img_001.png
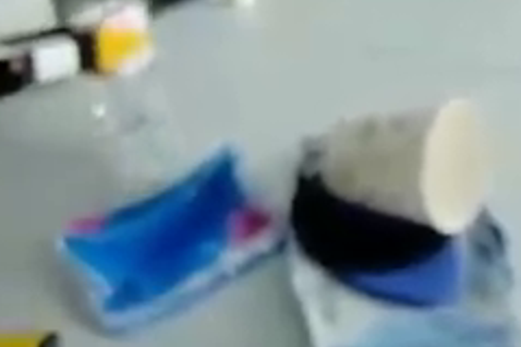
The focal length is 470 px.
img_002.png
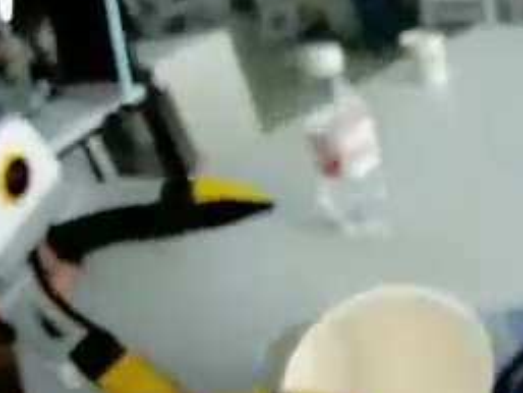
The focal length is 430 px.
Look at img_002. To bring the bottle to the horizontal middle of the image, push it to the left.
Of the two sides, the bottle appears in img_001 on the left.
